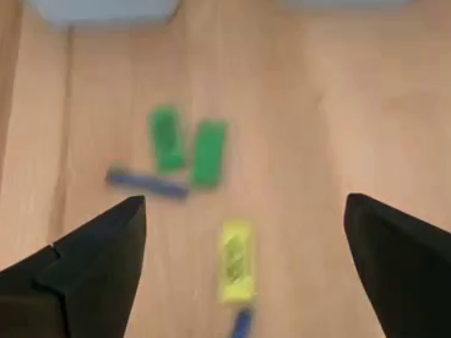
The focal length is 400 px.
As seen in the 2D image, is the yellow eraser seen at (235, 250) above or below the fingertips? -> Below
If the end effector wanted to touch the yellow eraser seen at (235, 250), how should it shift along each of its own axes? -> 0.8 centimeters to the right; 9.4 centimeters down; 11.2 centimeters forward
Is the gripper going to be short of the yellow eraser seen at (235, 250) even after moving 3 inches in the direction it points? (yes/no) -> Yes
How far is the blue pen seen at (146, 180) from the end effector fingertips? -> 16.8 centimeters
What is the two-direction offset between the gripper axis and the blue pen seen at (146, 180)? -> 5.1 centimeters to the left; 6.3 centimeters down
